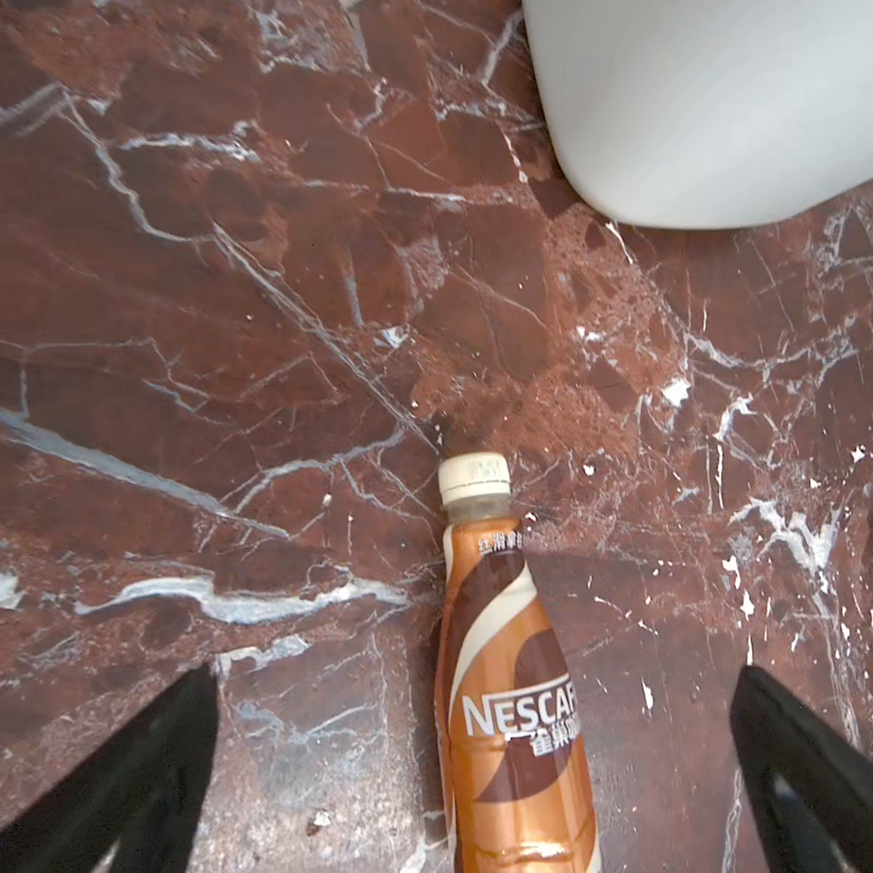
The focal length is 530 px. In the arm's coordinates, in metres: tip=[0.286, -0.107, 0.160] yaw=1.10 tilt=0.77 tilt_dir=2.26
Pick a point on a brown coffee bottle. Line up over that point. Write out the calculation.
Brown coffee bottle: pixel (506, 714)
Going straight down, the gripper lands at: (343, 601)
Error right in the image ≈ 0.052 m
Error up in the image ≈ -0.033 m
Image right, in the arm's axes = (cos(yaw), sin(yaw)) = (cos(1.10), sin(1.10)) = (0.454, 0.891)
Image up, in the arm's axes = (-sin(yaw), cos(yaw)) = (-0.891, 0.454)
Move = error right * image right + error up * image up = 0.052 * (0.454, 0.891) + (-0.033) * (-0.891, 0.454) = (0.053, 0.031) m
Target = tip + move = (0.286, -0.107) + (0.053, 0.031) = (0.339, -0.076) m
Distance to move = sqrt(0.053^2 + 0.031^2) = 0.061 m
Lined up to begin with (within 0.02 m)? 0.061 >= 0.02, so no
